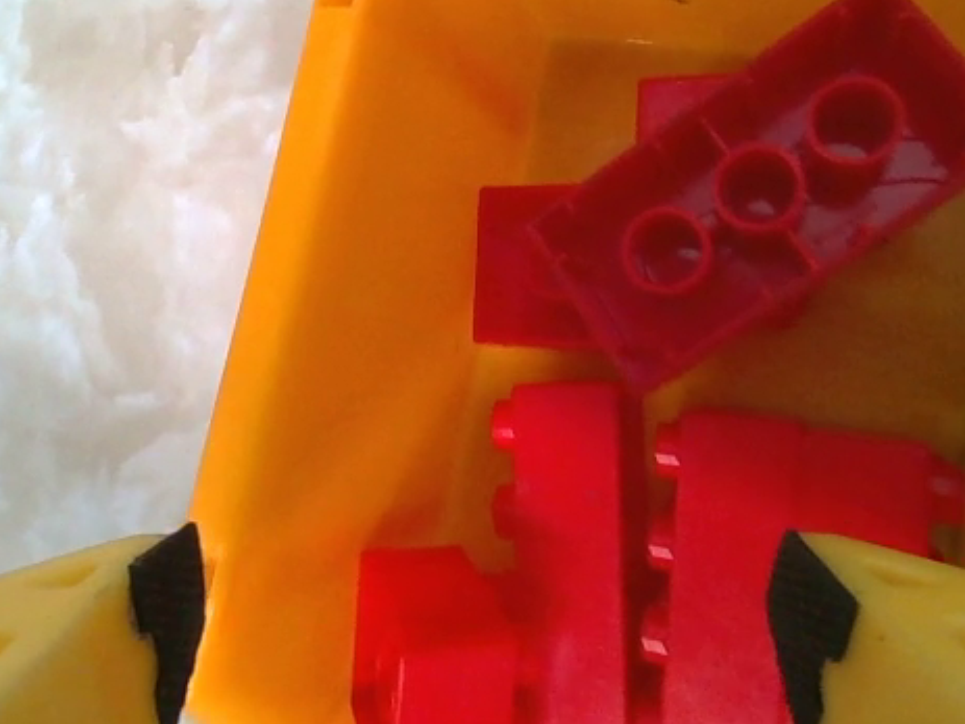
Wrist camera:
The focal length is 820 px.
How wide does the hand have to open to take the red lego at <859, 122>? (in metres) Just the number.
0.031
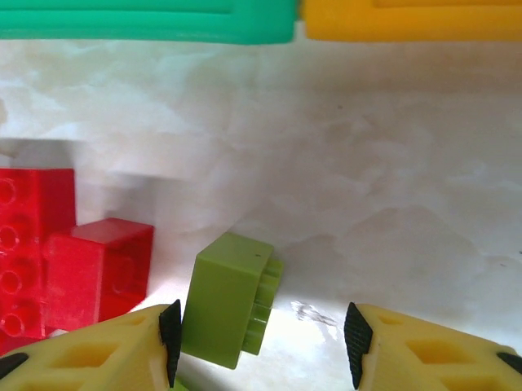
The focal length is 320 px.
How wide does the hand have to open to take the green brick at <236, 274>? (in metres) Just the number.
0.025
